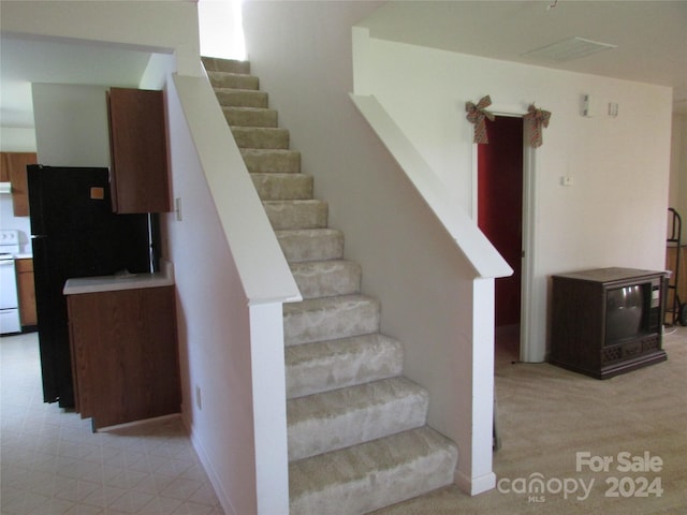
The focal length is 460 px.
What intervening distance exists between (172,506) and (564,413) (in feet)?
7.64

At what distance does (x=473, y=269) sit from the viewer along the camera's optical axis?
74.8 inches

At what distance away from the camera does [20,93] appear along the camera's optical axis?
14.0 feet

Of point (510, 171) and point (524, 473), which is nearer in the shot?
point (524, 473)

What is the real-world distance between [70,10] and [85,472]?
240 cm

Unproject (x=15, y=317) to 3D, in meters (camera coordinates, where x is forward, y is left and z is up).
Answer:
(5.30, 3.78, -0.69)

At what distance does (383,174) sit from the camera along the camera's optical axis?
244cm

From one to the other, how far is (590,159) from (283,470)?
12.1ft

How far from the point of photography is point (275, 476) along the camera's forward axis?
1635 mm

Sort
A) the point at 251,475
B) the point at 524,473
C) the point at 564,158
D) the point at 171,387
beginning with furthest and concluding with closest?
the point at 564,158
the point at 171,387
the point at 524,473
the point at 251,475

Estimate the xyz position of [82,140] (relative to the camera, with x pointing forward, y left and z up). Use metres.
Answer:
(4.13, 2.35, 1.06)

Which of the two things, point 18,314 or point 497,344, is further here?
point 18,314

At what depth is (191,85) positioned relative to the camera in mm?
2521

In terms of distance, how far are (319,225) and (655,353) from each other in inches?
120

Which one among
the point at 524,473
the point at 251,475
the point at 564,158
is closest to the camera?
the point at 251,475

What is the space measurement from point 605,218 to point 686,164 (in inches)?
102

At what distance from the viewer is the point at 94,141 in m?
4.16

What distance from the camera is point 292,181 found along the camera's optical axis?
3197mm

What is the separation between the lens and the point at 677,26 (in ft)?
9.03

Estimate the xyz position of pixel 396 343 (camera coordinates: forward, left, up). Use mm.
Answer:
(2414, -279, -453)

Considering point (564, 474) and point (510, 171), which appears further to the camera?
point (510, 171)

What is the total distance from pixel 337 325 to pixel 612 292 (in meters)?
2.32

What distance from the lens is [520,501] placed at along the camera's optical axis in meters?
2.03
